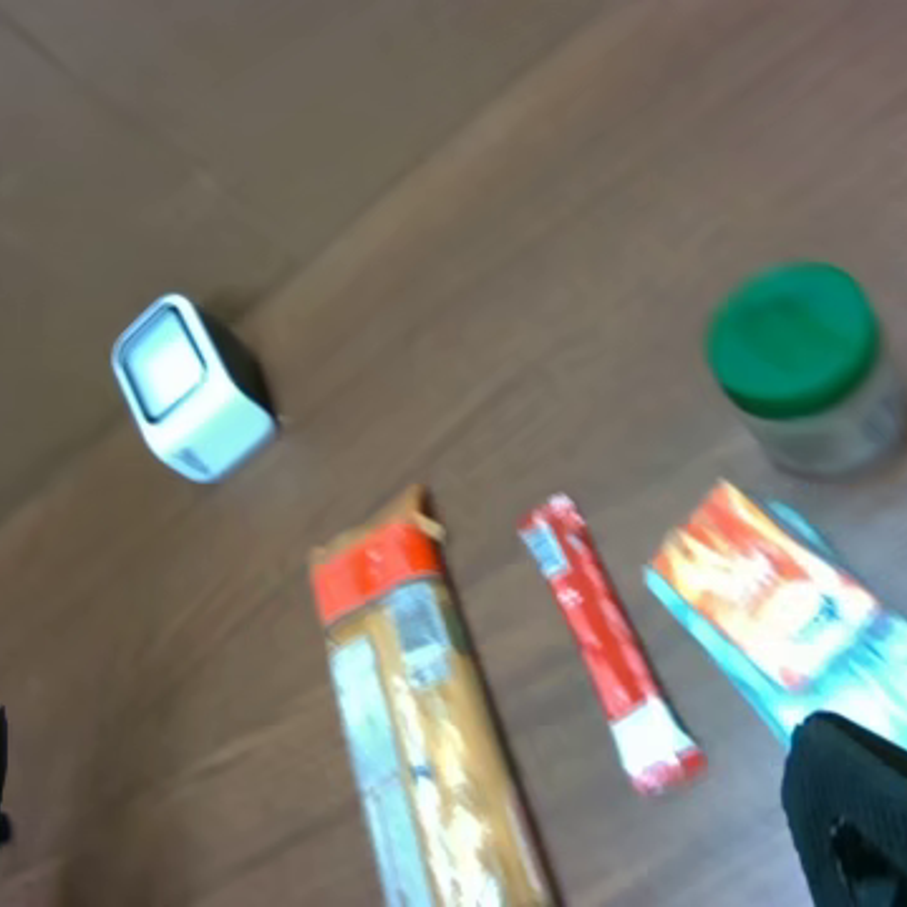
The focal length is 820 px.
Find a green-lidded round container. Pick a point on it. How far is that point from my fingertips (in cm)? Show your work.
Where the fingertips would meet: pixel (396, 750), depth: about 9.5 cm
Green-lidded round container: pixel (804, 376), depth: about 32.1 cm
Forward = object depth - fingertip depth = 32.1 - 9.5 = 22.6 cm
Right of the fingertips: about 16.1 cm
Down from the fingertips: about -6.4 cm
Distance = sqrt(forward^2 + right^2 + down^2) = sqrt(22.6^2 + 16.1^2 + (-6.4)^2) = 28.5 cm
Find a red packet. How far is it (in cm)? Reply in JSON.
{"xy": [661, 757], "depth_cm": 36.5}
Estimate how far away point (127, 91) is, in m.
0.58
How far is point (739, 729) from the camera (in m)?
0.36
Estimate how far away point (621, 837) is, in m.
0.37
